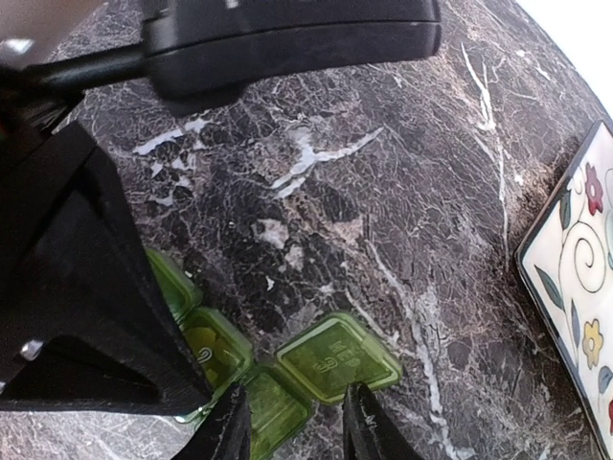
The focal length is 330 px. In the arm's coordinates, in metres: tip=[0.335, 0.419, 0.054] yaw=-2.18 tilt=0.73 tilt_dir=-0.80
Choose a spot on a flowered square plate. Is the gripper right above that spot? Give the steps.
Flowered square plate: at (565, 254)
Going straight down, the gripper lands at: (292, 388)
Gap right in the image: about 0.174 m
Gap up in the image: about 0.052 m
Image right, in the arm's axes = (cos(yaw), sin(yaw)) = (cos(-2.18), sin(-2.18)) = (-0.572, -0.820)
Image up, in the arm's axes = (-sin(yaw), cos(yaw)) = (0.820, -0.572)
Move = gap right * image right + gap up * image up = 0.174 * (-0.572, -0.820) + 0.052 * (0.820, -0.572) = (-0.057, -0.172) m
New position = tip + move = (0.335, 0.419) + (-0.057, -0.172) = (0.278, 0.247) m
Length of the move = sqrt((-0.057)^2 + (-0.172)^2) = 0.181 m
Lined up (within 0.02 m)? 0.181 >= 0.02, so no
